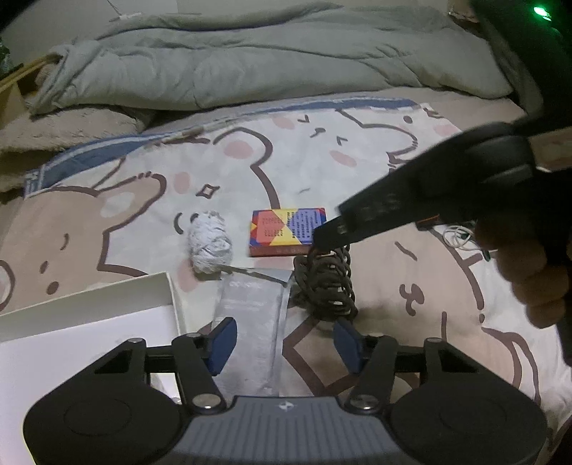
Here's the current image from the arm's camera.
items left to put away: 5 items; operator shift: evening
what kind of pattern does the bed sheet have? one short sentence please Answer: it has dark winding lines and small blotches on a pale background.
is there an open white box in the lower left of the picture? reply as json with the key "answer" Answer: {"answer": "yes"}
Range to the colourful flat box at (288,231)? Answer: Looks like 302 millimeters.
I want to know how far the white yarn ball at (209,247) is from the camera. Answer: The white yarn ball at (209,247) sits about 271 millimeters away.
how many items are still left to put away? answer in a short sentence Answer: there are 5 items left to put away.
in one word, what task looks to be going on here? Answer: tidying
